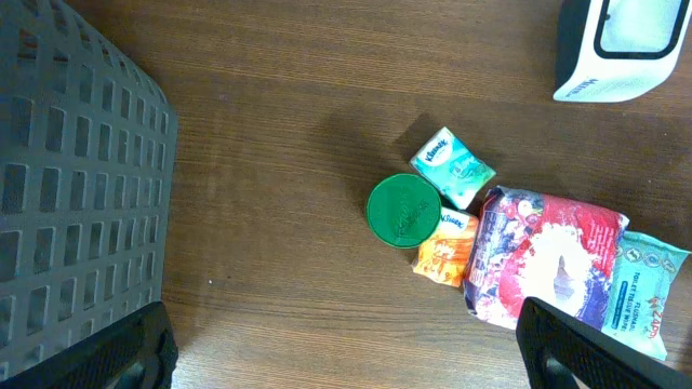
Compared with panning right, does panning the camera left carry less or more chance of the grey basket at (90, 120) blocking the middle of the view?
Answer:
more
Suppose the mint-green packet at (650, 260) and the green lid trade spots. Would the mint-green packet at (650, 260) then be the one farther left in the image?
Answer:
yes
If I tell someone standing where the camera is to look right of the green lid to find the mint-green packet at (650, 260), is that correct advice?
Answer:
yes
